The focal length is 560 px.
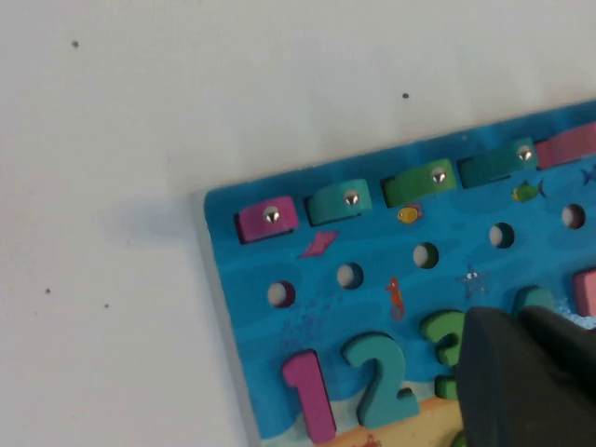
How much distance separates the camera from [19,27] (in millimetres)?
265

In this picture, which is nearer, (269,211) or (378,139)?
(269,211)

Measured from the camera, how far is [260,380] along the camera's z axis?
0.841ft

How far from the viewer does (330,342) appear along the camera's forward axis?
262 millimetres

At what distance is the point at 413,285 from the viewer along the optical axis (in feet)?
0.883

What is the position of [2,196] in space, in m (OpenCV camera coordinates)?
(-0.133, -0.015, 0.256)

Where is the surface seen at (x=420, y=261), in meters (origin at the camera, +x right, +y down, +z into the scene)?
(0.058, 0.015, 0.274)

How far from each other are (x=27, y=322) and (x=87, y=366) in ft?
0.106

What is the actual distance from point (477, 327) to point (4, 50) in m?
0.252

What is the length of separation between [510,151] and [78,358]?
21.1cm

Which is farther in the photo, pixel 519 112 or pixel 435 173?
pixel 519 112

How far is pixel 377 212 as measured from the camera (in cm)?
27.1

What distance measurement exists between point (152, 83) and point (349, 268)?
0.128 m

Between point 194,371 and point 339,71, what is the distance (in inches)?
6.29

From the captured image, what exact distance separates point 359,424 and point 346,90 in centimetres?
15.9

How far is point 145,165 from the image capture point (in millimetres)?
265

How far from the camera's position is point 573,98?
293 millimetres

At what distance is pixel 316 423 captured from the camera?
0.824 ft

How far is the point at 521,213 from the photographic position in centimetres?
27.9

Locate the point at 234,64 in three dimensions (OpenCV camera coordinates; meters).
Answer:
(-0.032, -0.080, 0.276)
